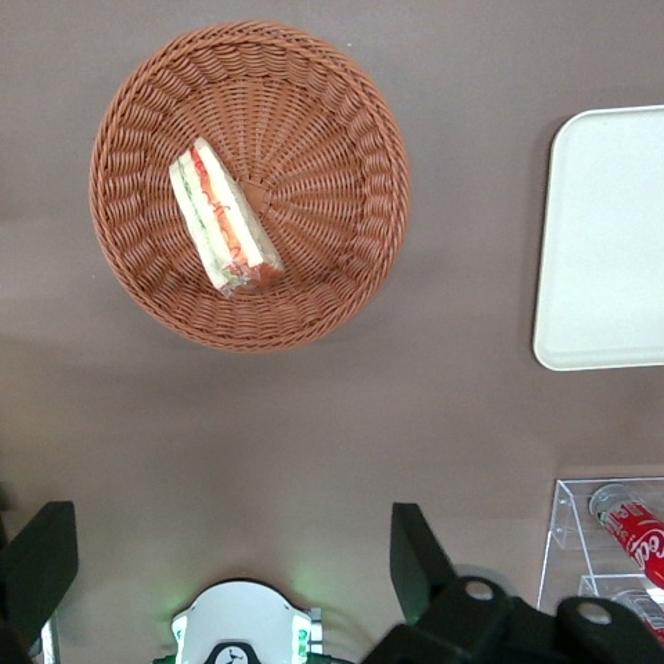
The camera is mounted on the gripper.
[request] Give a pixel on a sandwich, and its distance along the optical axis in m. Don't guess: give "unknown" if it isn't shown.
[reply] [223, 220], 0.456 m
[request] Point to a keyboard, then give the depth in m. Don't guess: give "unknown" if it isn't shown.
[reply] unknown
